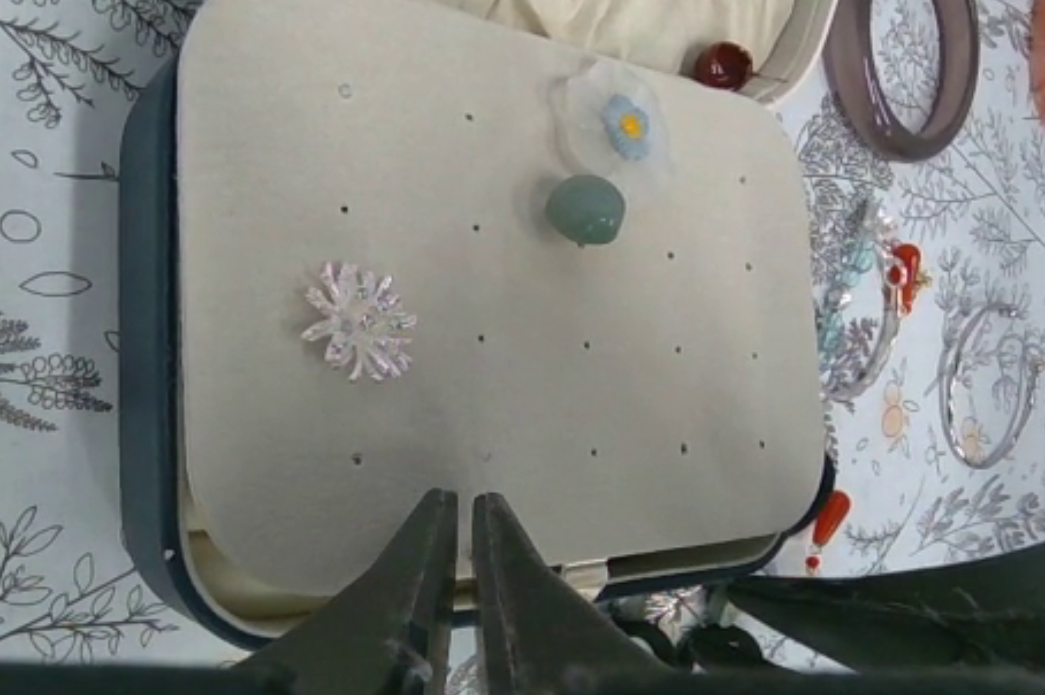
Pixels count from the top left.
**If the arm carries something sideways from the sparkly flower at [364, 323] to the grey-blue bead at [585, 208], which direction does it move across the picture, right or left?**
right

**If a finger tracing straight across the picture must touch the grey-blue bead at [585, 208] before the sparkly flower at [364, 323], does it start from the left or right?**
right

